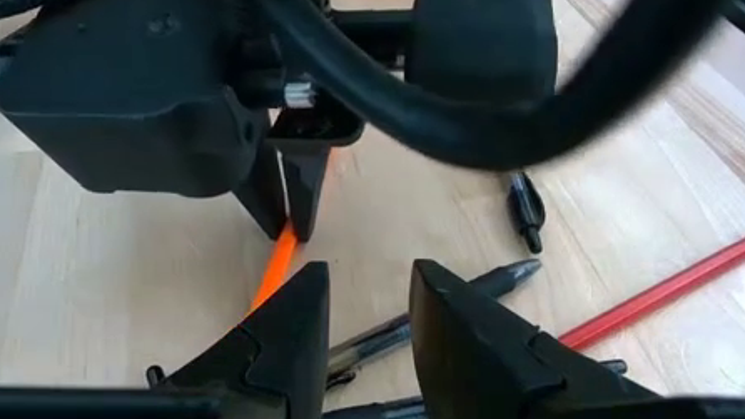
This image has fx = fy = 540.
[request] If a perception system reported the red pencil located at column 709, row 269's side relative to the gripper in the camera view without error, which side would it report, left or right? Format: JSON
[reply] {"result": "right"}
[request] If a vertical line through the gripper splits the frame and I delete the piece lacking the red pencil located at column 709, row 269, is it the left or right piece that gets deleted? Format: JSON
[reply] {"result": "left"}
